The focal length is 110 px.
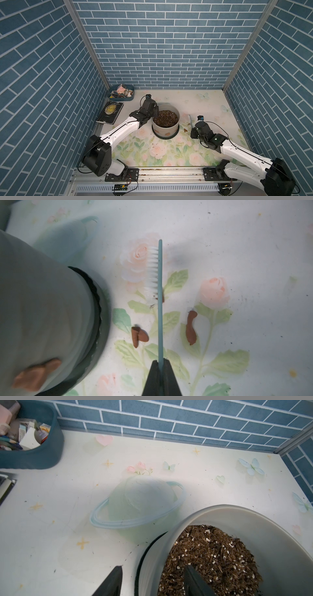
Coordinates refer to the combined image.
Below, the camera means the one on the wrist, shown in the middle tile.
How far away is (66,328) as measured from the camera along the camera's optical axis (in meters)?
0.139

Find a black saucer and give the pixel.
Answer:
[96, 305]

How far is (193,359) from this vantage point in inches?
6.25

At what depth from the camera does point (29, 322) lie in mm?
105

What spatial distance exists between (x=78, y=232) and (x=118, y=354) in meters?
0.294

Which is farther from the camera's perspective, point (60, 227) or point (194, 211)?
point (60, 227)

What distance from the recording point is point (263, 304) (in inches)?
6.10

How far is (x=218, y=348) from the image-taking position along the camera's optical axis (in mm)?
155

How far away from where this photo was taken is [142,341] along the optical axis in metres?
0.180

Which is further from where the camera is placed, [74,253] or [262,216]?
[74,253]

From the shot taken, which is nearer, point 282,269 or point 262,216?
point 282,269

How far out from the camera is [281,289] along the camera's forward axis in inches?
6.06

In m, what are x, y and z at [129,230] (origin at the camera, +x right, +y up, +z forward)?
(-0.060, 0.144, 0.239)

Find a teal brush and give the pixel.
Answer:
(159, 305)

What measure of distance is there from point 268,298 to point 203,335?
0.103m

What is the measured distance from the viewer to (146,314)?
7.42 inches

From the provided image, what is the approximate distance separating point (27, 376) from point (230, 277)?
10.85 inches

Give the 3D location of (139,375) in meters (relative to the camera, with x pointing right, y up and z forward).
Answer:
(-0.027, -0.106, 0.169)

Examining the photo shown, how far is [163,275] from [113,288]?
0.102 m
